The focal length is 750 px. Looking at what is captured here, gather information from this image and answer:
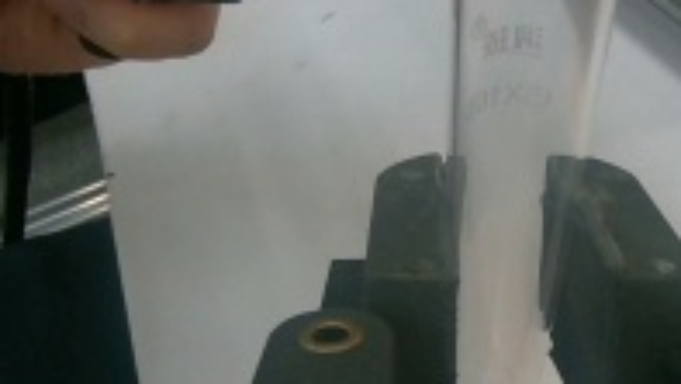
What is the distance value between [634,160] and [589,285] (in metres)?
0.22

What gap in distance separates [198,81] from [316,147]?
0.302 ft

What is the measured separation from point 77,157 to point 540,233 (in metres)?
1.47

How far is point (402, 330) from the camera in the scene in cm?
7.9

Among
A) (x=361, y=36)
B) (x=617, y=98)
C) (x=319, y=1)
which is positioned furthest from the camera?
(x=319, y=1)

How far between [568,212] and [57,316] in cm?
33.7

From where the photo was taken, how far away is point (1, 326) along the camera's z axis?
376 millimetres

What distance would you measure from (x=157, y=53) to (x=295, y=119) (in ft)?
0.48

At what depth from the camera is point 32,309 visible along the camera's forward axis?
380 mm

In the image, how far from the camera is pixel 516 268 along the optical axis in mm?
88

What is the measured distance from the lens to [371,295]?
0.08 metres

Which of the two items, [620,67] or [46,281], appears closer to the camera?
[620,67]

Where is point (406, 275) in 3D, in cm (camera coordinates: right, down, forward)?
(0.7, 0.9, 7.9)

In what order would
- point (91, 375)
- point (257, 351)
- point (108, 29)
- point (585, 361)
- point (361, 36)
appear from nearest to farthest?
1. point (585, 361)
2. point (108, 29)
3. point (257, 351)
4. point (91, 375)
5. point (361, 36)

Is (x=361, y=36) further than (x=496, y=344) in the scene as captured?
Yes

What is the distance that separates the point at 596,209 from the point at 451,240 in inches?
0.70

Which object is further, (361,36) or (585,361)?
(361,36)

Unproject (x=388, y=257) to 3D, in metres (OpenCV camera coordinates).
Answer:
(0.006, 0.007, 0.082)

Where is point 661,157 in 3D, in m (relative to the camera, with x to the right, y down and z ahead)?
(0.127, -0.014, 0.282)

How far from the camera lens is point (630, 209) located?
86mm

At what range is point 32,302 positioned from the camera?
0.38 meters

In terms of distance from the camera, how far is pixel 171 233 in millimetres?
330

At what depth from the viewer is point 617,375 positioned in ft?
0.25
